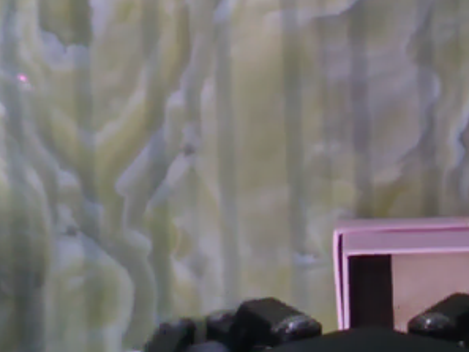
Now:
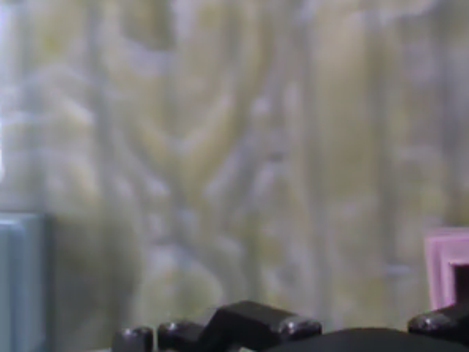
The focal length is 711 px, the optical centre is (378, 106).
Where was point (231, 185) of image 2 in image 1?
[145, 178]
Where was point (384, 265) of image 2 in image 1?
[296, 259]
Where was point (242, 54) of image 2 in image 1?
[159, 48]
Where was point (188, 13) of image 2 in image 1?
[106, 7]
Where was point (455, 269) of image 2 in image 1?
[350, 258]
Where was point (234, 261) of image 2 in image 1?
[143, 252]
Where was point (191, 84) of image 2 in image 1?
[107, 77]
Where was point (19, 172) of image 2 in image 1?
out of view
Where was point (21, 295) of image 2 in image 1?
out of view
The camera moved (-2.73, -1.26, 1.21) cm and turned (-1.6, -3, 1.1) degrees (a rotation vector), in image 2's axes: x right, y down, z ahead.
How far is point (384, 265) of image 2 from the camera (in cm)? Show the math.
In image 1: (296, 259)
Lens distortion: small
With the camera's turn undone = (296, 259) rotated by (1.6, 3, -1.1) degrees = (337, 239)
Disparity in x = 337 - 384 = -47 px
Pixels from centre = 337 - 378 = -41 px
Depth = (focal length * move right - pixels from centre * move ahead) / disparity = (711 * (-2.73) - (-41) * 1.21) / (-47) = (-1941.03 - (-49.61)) / (-47) = -1891.42 / (-47) = 40.2 cm
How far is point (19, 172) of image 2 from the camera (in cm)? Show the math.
In image 1: out of view, so can't triangulate
Depth: about 40.2 cm
